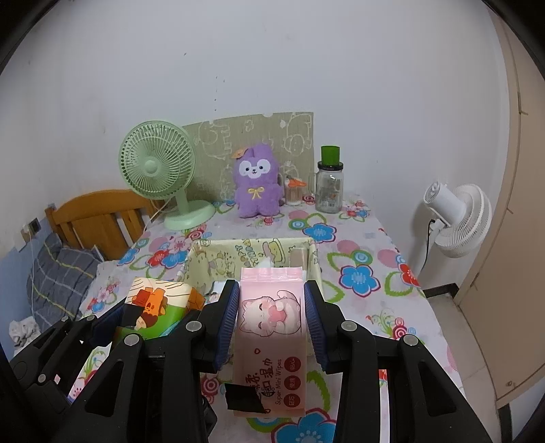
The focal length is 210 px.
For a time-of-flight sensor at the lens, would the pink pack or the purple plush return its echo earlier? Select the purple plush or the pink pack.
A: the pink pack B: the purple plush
A
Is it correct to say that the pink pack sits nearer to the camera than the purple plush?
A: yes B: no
A
